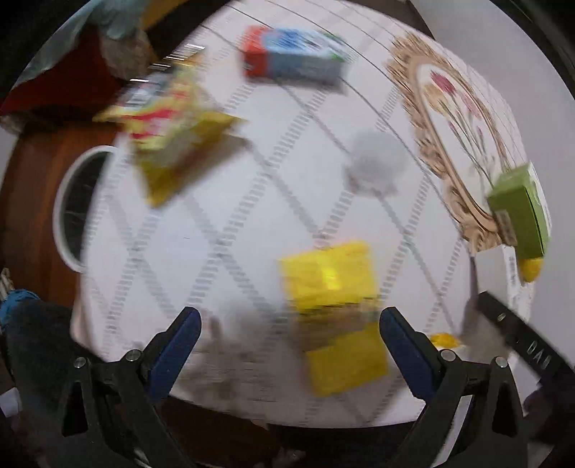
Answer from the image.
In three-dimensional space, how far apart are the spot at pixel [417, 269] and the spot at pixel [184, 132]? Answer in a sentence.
The distance of the spot at pixel [417, 269] from the spot at pixel [184, 132] is about 17.6 cm.
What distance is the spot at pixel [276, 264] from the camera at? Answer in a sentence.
The depth at the spot at pixel [276, 264] is 13.5 cm.
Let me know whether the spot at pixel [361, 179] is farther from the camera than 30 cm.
nope
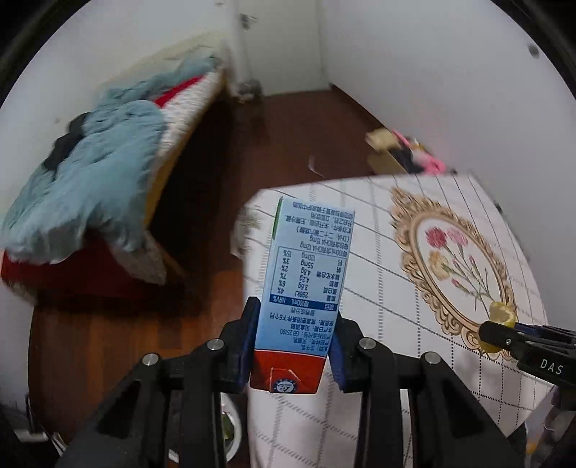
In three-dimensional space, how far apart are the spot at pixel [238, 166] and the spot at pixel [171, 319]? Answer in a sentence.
The distance of the spot at pixel [238, 166] from the spot at pixel [171, 319] is about 89.9 cm.
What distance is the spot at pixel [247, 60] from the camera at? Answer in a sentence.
The depth at the spot at pixel [247, 60] is 161.6 cm.
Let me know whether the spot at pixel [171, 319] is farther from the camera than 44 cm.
yep
